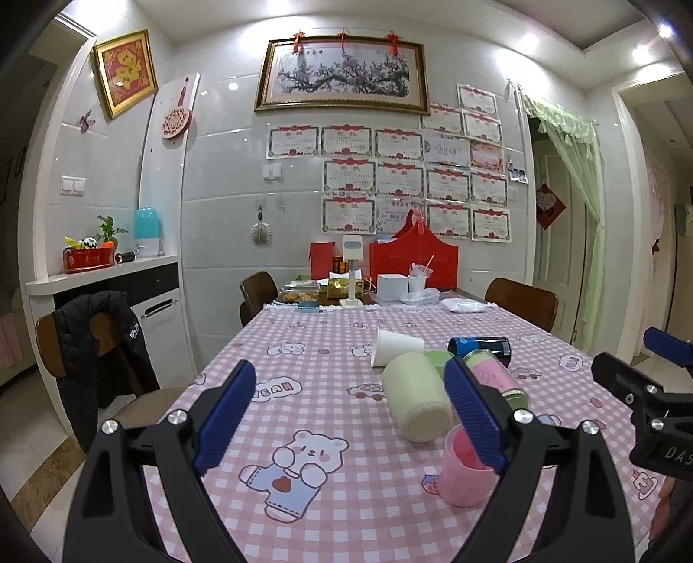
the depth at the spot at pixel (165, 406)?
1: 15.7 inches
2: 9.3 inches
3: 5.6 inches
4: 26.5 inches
4
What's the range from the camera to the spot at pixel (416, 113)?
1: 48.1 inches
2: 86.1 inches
1
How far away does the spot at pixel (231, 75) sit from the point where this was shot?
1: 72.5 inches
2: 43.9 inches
2
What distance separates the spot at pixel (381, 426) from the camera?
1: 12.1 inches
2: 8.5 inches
1
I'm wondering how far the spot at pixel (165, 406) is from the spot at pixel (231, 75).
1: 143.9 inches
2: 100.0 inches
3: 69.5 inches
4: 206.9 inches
3
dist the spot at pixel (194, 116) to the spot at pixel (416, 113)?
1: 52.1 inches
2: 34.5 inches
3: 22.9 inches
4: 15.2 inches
1
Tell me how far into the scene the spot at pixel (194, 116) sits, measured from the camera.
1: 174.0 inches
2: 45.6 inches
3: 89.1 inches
2
